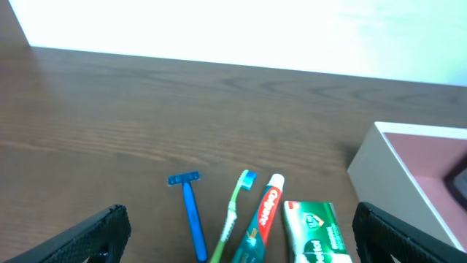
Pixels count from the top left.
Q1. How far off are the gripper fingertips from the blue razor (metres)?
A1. 0.22 meters

